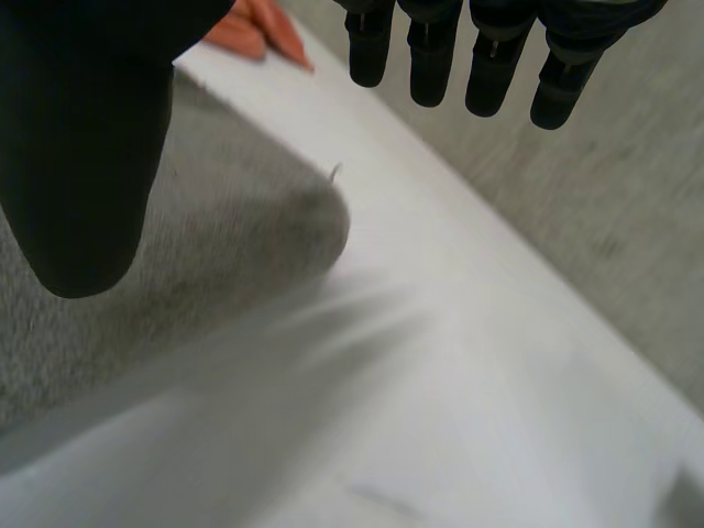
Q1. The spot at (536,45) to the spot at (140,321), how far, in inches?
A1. approx. 24.6 in

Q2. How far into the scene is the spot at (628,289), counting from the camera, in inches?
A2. approx. 22.2 in

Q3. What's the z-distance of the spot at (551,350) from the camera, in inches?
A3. approx. 16.1 in

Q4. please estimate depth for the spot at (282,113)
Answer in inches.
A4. approx. 17.5 in

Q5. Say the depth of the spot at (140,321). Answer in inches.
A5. approx. 7.2 in

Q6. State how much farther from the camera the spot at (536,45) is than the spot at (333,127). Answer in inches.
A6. approx. 3.5 in

